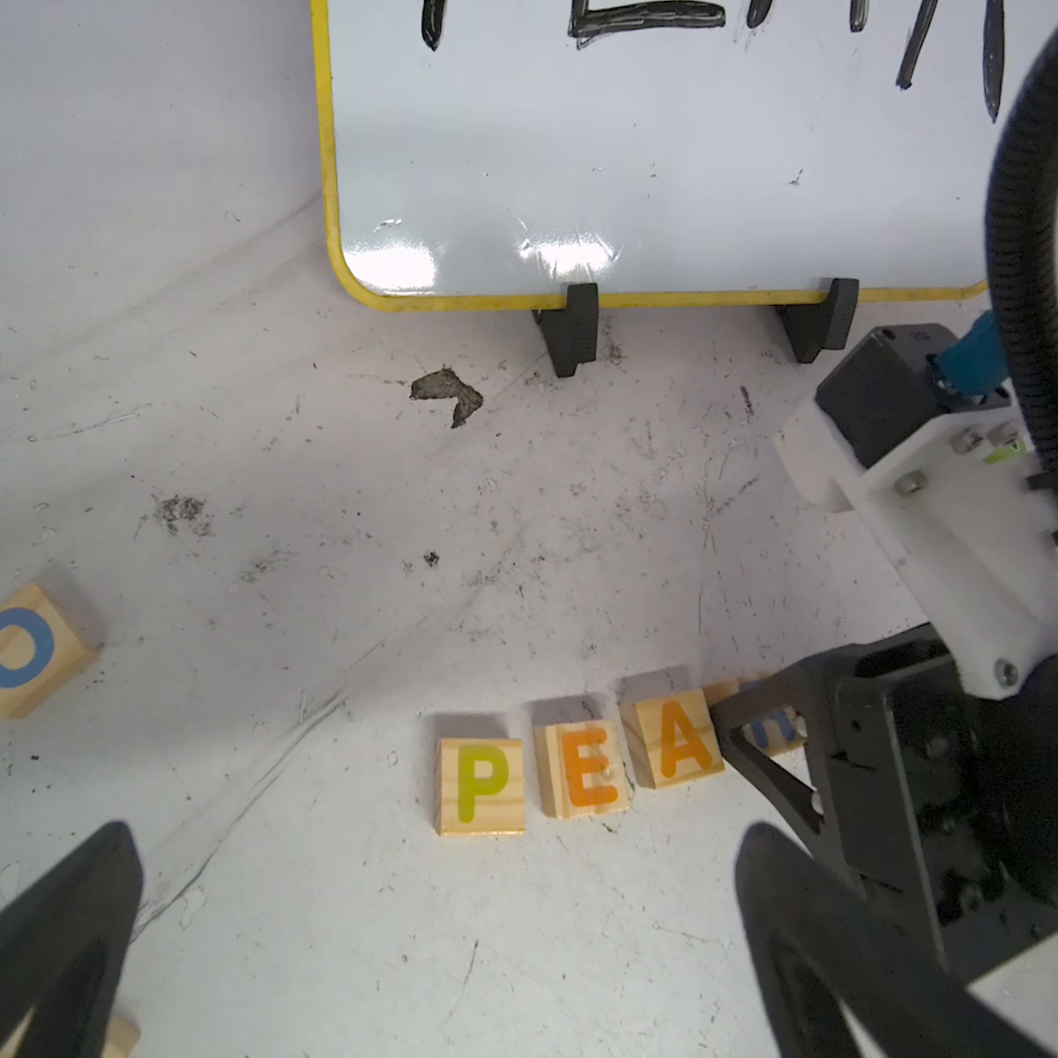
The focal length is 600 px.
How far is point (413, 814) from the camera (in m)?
0.214
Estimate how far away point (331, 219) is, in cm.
23.7
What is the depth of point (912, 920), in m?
0.139
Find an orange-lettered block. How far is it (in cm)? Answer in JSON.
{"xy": [579, 751], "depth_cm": 21.8}
